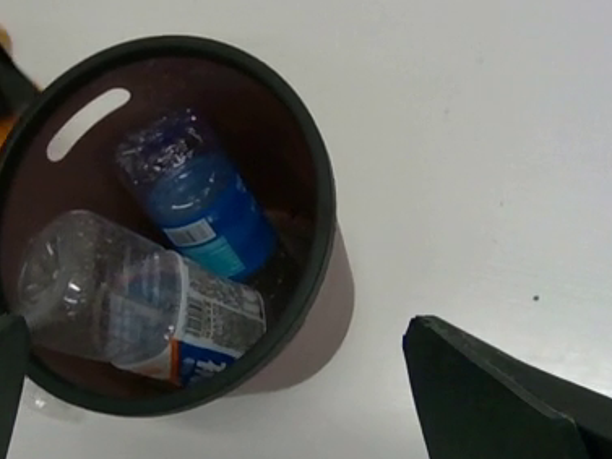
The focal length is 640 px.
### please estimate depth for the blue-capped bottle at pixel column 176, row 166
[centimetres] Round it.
38cm

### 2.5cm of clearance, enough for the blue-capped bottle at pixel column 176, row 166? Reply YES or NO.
NO

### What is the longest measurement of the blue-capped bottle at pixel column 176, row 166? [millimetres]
111mm

